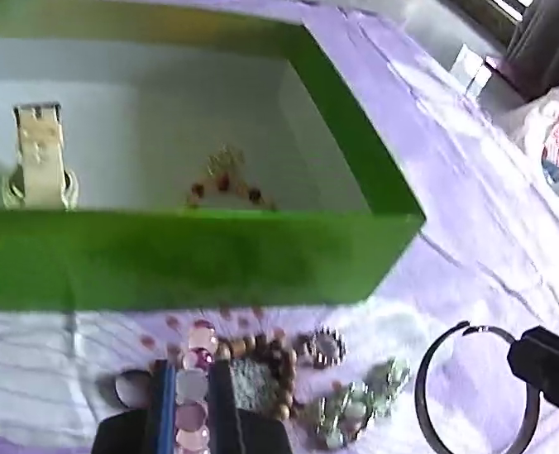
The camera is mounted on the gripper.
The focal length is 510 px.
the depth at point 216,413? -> Maybe 10.0 centimeters.
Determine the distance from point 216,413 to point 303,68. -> Estimated: 31.3 centimeters.
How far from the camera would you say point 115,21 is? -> Roughly 32.2 centimeters from the viewpoint.
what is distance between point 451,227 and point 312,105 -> Approximately 14.2 centimeters.
